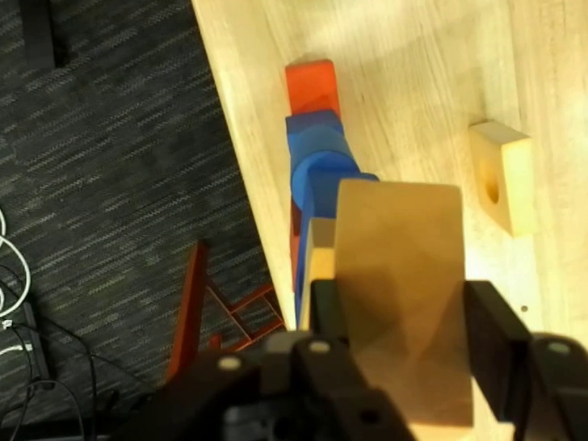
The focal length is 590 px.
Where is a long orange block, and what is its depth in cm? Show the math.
Position in the image: (310, 75)
Edges: (288, 95), (336, 88)
Apparent span = sqrt((336 - 288)^2 + (95 - 88)^2) = 49 px
True span: about 3.6 cm
Depth = focal length * true span / apparent span = 590 * 3.6 / 49 = 43.3 cm
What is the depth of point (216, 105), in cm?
141.4
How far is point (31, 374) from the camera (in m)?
1.624
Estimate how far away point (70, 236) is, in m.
1.515
